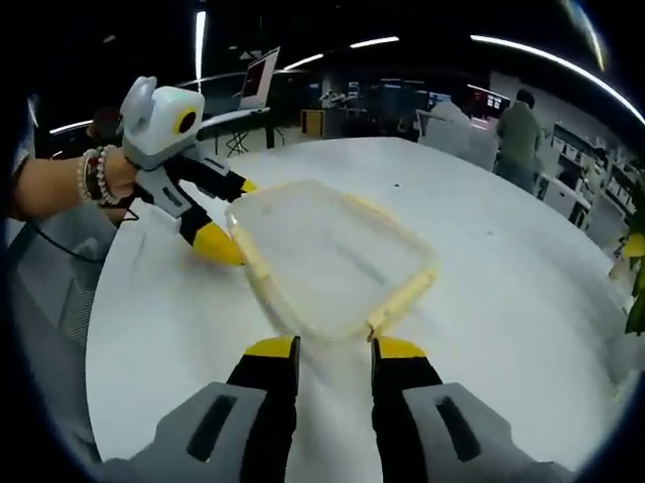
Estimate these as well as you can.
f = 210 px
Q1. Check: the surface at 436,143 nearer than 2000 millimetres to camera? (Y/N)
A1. Y

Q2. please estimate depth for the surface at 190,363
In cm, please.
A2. Approx. 13.0 centimetres

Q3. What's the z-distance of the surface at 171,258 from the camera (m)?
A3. Approx. 0.233 metres

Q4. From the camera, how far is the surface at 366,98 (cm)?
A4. Approx. 438.6 centimetres

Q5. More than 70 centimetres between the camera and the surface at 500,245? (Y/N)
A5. N

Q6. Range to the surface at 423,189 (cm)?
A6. Approx. 42.0 centimetres

